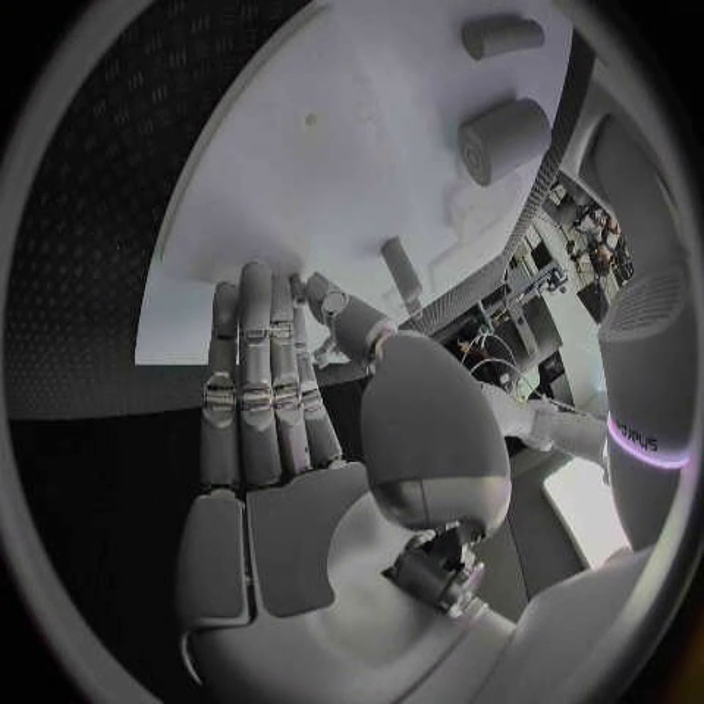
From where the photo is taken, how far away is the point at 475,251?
23.9 cm

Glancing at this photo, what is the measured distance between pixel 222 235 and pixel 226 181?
0.94 inches

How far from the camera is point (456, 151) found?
9.5 cm

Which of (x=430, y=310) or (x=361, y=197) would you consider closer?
(x=361, y=197)

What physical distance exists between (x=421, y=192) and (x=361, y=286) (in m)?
0.092

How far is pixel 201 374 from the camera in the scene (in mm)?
197

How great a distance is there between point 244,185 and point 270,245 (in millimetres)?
35

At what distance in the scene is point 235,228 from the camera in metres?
0.077

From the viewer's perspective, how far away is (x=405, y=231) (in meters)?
0.148

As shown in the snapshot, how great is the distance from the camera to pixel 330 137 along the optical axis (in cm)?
6.3

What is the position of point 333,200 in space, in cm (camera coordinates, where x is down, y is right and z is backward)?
(-6.4, -0.7, -9.3)

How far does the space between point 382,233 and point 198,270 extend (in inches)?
4.84

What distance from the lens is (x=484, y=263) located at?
0.309 metres

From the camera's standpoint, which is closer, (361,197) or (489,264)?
(361,197)

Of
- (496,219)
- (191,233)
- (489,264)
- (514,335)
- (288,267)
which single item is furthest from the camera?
(514,335)

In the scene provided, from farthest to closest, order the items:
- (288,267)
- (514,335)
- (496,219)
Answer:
(514,335)
(496,219)
(288,267)

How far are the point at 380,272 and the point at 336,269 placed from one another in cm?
5.7

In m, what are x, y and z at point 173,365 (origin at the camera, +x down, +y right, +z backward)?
(0.012, -0.175, -0.154)

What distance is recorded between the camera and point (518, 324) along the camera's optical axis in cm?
98.5

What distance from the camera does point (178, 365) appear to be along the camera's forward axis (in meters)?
0.159

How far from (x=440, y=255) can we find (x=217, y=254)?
0.229 m

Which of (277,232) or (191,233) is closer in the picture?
(191,233)

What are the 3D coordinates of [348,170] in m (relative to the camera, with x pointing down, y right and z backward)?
(-0.071, 0.001, -0.082)
